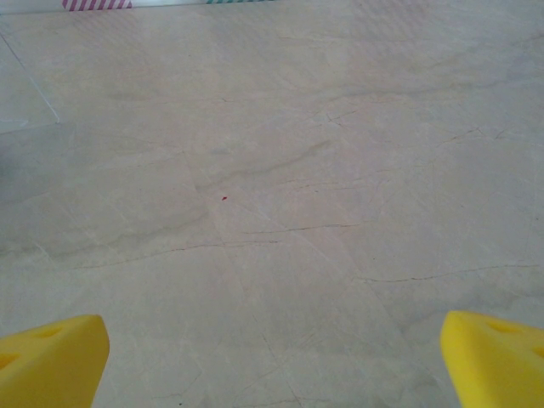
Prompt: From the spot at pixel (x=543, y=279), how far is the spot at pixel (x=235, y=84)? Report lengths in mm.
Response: 243mm

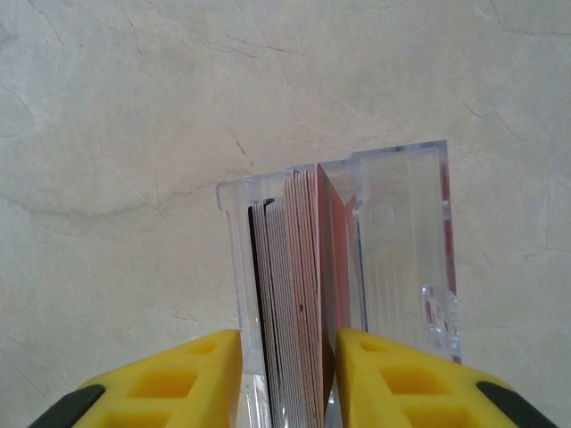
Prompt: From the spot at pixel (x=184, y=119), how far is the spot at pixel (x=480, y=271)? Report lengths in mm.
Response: 185mm

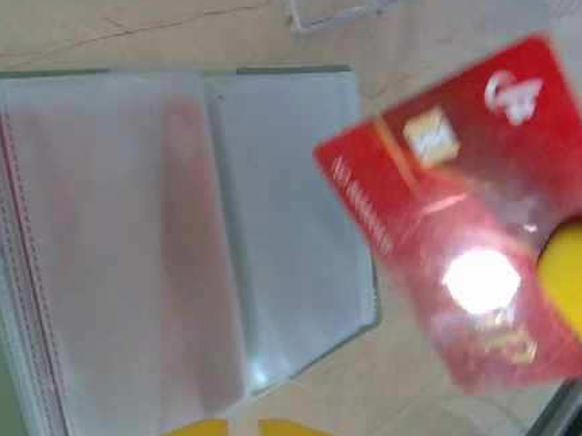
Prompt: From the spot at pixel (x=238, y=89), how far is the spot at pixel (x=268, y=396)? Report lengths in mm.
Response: 101mm

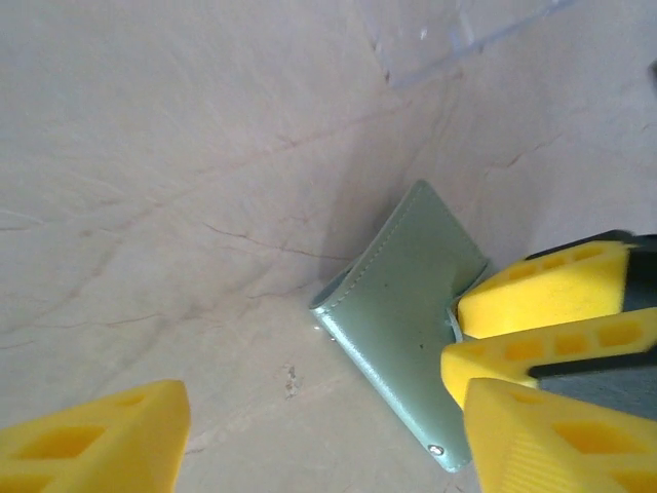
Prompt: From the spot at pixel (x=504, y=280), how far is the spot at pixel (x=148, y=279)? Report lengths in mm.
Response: 134mm

